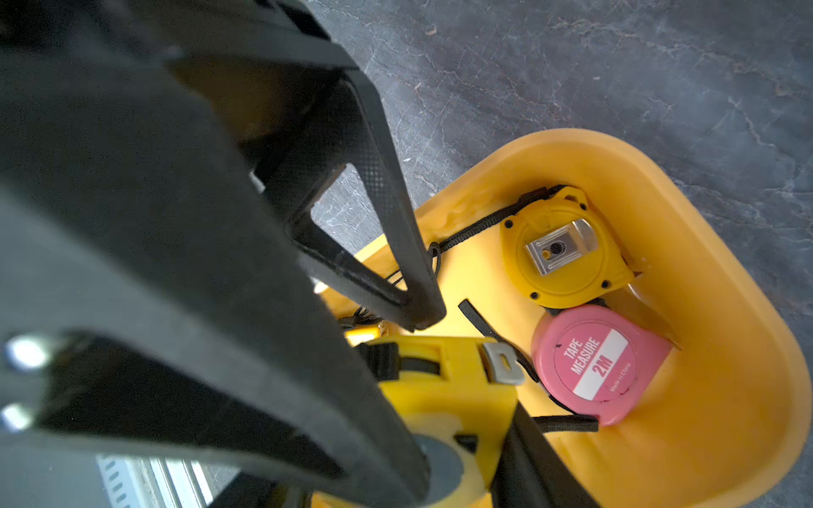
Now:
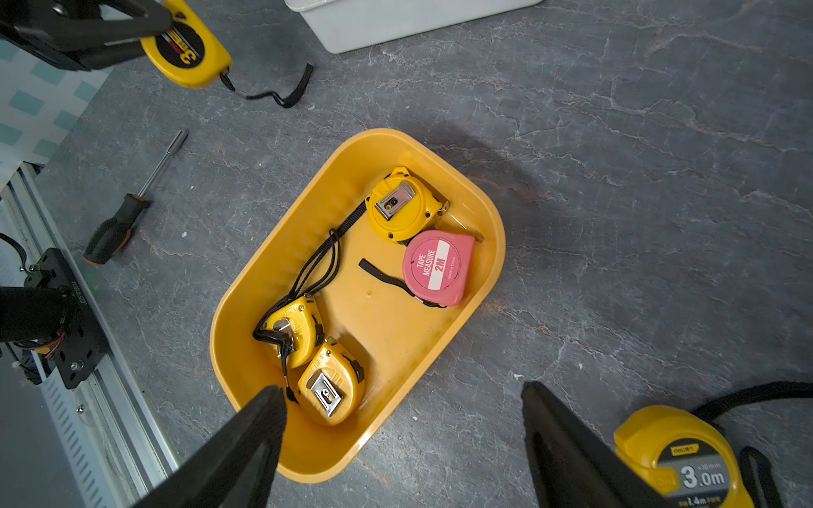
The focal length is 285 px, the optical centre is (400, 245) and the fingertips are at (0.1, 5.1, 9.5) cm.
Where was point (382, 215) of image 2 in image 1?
[534, 264]
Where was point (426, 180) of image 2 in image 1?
[611, 224]
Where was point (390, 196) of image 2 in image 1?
[555, 238]
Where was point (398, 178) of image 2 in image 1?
[571, 210]
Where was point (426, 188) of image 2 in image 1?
[612, 239]
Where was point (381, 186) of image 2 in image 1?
[540, 213]
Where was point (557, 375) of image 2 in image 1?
out of view
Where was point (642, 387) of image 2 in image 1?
out of view
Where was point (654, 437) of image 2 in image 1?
out of view
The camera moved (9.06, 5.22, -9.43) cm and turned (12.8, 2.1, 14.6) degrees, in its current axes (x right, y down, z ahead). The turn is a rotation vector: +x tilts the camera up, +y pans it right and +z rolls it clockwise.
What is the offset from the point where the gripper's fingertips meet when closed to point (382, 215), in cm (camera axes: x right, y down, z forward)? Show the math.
Same point in image 1: (534, 264)
Lens distortion: small
Without the rotation = (534, 264) rotated by (-12.8, -2.1, -14.6) degrees = (533, 294)
Disparity in x = 533 - 382 = 151 px
Pixels from centre = 533 - 400 = 133 px
Depth = (focal length * move right - pixels from centre * move ahead) / disparity = (285 * 9.06 - 133 * (-9.43)) / 151 = (2582.1 - (-1254.19)) / 151 = 3836.29 / 151 = 25.4 cm
Right of the camera ~ -1.6 cm
Down from the camera ~ -2.5 cm
Offset = (right, down, depth) - fingertips = (-1.6, -2.5, 25.4) - (0.1, 5.1, 9.5) = (-1.7, -7.6, 15.9) cm
Is that point where the fingertips would close? no
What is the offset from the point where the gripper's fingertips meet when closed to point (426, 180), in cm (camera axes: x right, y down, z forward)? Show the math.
Same point in image 1: (611, 224)
Lens distortion: small
Without the rotation = (611, 224) rotated by (-12.8, -2.1, -14.6) degrees = (589, 237)
Disparity in x = 589 - 426 = 163 px
Pixels from centre = 589 - 400 = 189 px
Depth = (focal length * move right - pixels from centre * move ahead) / disparity = (285 * 9.06 - 189 * (-9.43)) / 163 = (2582.1 - (-1782.27)) / 163 = 4364.37 / 163 = 26.8 cm
Right of the camera ~ 2.4 cm
Down from the camera ~ -5.7 cm
Offset = (right, down, depth) - fingertips = (2.4, -5.7, 26.8) - (0.1, 5.1, 9.5) = (2.3, -10.8, 17.3) cm
Is that point where the fingertips would close? no
